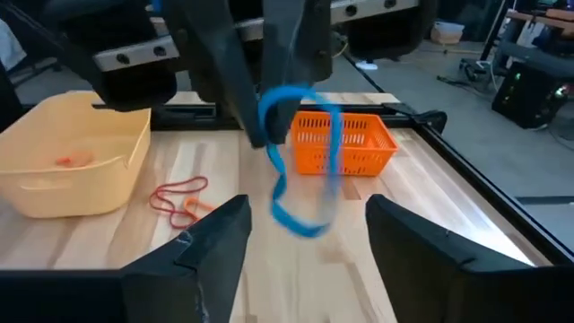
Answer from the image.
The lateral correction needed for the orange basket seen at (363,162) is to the right.
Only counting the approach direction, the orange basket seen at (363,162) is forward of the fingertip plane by 30cm.
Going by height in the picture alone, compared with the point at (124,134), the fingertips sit lower.
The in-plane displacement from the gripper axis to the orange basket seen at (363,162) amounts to 10cm right and 10cm down.
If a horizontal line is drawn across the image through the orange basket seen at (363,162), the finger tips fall below it.
